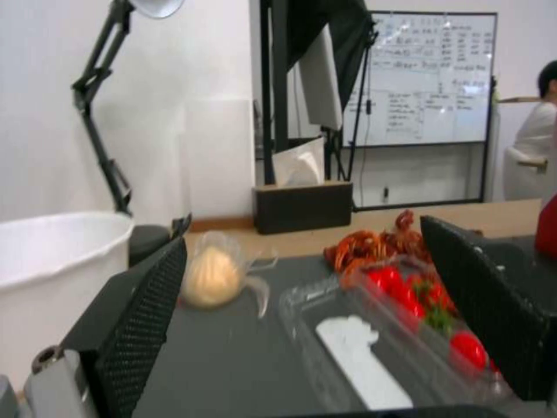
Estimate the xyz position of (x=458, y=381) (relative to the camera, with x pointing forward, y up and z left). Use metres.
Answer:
(0.260, -0.119, -0.170)

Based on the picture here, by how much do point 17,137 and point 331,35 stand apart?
1118 millimetres

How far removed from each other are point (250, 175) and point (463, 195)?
313.0cm

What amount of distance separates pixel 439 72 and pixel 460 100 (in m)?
0.301

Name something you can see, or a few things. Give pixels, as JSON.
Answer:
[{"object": "bun bag", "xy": [217, 276]}]

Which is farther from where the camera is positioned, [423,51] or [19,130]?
[423,51]

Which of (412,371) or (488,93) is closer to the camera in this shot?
(412,371)

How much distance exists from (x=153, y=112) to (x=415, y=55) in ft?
8.147

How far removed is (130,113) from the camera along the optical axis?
635 mm

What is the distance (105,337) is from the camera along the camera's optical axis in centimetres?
6.9

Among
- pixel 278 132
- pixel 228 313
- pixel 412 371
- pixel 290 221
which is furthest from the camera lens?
pixel 278 132

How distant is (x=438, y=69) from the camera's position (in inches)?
97.71

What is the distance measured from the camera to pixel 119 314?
0.076 metres

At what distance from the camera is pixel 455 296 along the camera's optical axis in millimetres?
99

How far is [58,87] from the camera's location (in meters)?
0.605

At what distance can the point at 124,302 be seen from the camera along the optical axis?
7.9 cm

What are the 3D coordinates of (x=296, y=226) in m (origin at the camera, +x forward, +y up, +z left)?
(0.609, -0.024, -0.043)

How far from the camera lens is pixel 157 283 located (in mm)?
94
